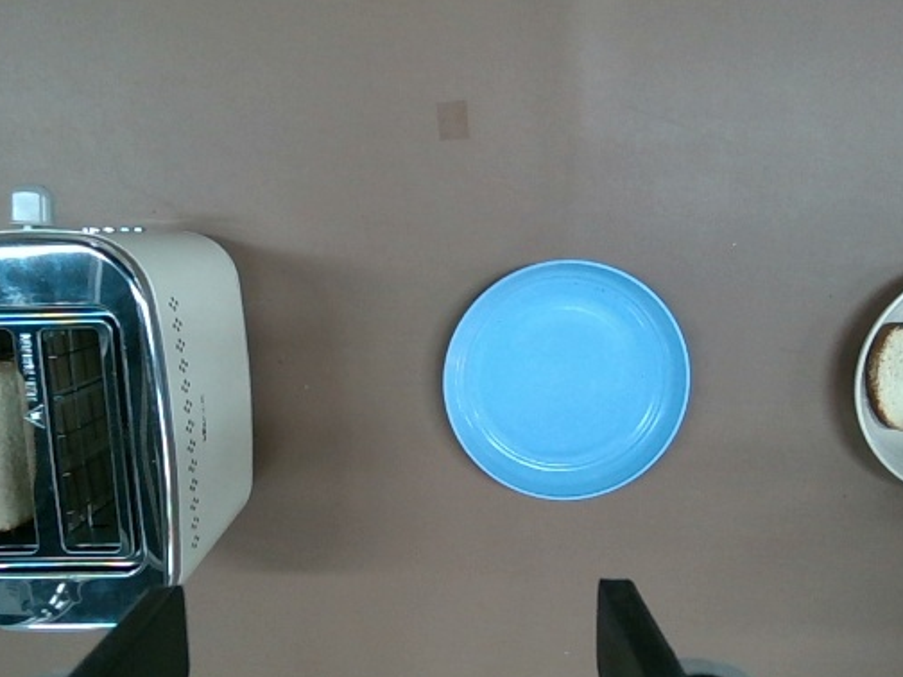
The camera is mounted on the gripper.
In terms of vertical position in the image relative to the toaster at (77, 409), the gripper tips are further down.
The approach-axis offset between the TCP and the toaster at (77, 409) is 27.4 centimeters.
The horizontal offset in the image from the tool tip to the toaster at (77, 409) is 22.1 centimeters to the left.
